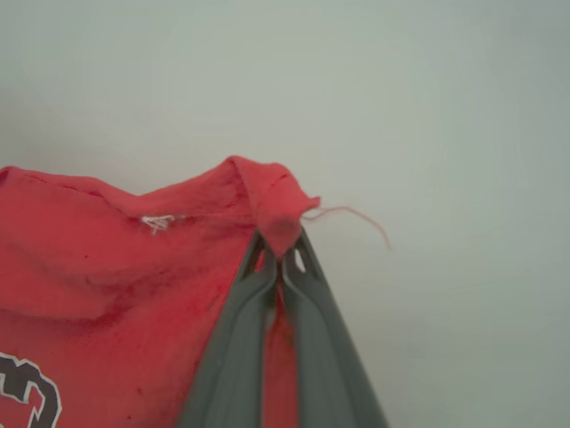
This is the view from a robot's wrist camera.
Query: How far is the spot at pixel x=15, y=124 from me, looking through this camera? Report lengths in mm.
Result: 314 mm
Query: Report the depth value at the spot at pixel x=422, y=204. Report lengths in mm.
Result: 242 mm
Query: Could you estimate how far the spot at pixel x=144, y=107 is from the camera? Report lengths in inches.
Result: 10.8 in
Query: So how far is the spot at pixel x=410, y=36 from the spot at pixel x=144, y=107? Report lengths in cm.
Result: 23.9 cm
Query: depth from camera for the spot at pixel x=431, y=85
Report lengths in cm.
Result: 27.2 cm
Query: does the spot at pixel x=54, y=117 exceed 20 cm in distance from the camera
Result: yes
